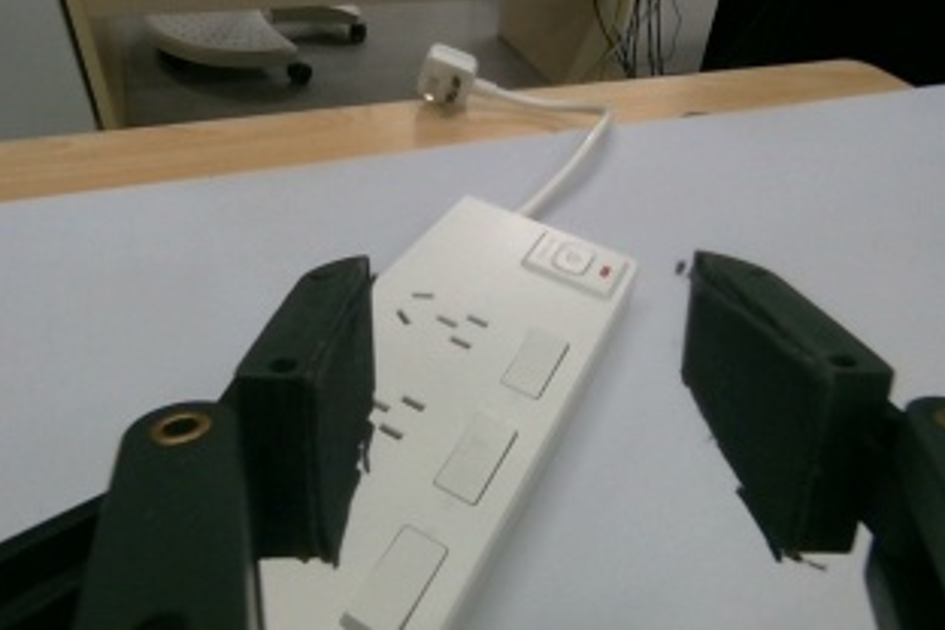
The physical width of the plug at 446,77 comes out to 34 millimeters.
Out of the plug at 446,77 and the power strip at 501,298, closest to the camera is the power strip.
